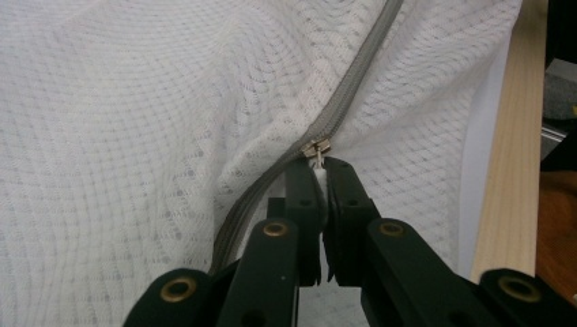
Measured from the camera, the spot at pixel (x=472, y=191) is 0.155 metres away.
From the camera's viewpoint, the closer of the spot at pixel (x=442, y=240) and the metal slider @ (x=316, y=147) is the metal slider @ (x=316, y=147).
The z-distance from the camera to the spot at pixel (x=403, y=230) is 0.068 metres.
In camera coordinates, the spot at pixel (x=154, y=106) has a depth of 0.167 metres.
The straight-line distance between the metal slider @ (x=316, y=147) and the spot at pixel (x=403, y=230) is 0.050 metres.
Measured point to point, the spot at pixel (x=304, y=128) and the spot at pixel (x=381, y=157) are 0.065 metres apart.
